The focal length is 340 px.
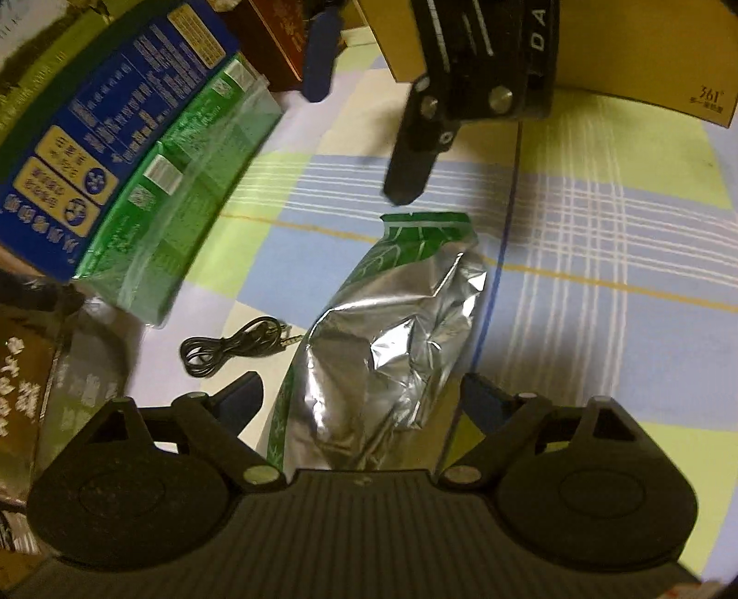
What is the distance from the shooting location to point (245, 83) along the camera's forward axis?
283 mm

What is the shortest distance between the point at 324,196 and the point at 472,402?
19.2cm

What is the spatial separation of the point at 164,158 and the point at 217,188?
63 millimetres

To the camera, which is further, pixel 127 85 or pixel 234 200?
pixel 234 200

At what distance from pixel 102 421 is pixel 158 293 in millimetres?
222

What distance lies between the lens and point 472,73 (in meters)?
0.07

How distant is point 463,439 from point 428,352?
4.8 cm

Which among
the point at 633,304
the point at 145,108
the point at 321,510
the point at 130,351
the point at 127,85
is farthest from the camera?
the point at 130,351

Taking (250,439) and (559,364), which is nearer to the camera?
(559,364)

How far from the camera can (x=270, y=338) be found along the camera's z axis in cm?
21.3

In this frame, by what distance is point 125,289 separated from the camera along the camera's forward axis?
0.23 metres

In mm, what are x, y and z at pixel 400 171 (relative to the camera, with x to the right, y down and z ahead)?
(13, -42, 113)

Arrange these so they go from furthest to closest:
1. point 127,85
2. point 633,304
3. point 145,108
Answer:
1. point 145,108
2. point 127,85
3. point 633,304

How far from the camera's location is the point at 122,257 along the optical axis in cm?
22.2

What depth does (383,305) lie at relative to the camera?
0.499 ft

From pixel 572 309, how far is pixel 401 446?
0.11m

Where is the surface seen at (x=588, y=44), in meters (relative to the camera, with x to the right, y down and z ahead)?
(0.170, -0.188, 0.165)

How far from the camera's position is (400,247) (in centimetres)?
16.5

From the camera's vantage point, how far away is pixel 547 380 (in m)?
0.15

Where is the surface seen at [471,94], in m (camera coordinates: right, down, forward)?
(0.028, -0.051, 0.075)

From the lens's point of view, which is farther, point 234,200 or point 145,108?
point 234,200

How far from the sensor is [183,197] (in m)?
0.26

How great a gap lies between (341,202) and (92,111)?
0.21m
